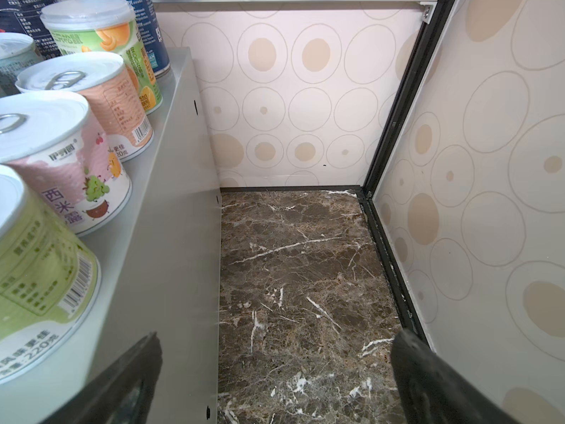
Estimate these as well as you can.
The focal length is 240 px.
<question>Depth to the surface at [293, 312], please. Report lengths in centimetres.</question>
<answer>47.7</answer>
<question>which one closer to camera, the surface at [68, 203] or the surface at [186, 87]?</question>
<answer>surface at [68, 203]</answer>
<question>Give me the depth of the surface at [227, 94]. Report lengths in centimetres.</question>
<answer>54.3</answer>
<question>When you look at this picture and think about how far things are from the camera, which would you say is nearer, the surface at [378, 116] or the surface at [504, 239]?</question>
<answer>surface at [504, 239]</answer>
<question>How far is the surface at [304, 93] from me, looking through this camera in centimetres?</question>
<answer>54.9</answer>
